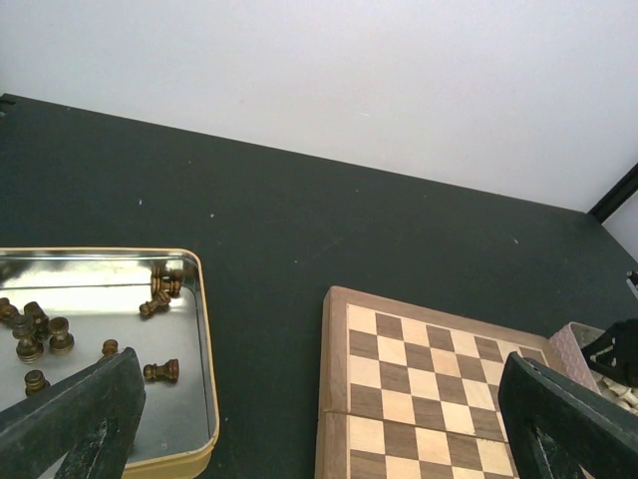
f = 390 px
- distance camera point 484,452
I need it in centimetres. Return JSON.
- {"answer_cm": 34.6}
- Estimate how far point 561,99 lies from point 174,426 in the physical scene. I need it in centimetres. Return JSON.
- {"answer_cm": 78.1}
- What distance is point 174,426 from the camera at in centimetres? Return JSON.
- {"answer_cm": 30.5}
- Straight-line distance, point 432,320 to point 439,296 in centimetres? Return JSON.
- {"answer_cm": 7.5}
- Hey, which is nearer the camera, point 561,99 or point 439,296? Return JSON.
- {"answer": "point 439,296"}
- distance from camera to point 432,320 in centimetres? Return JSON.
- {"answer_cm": 44.4}
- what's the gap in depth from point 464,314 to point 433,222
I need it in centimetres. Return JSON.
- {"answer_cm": 13.6}
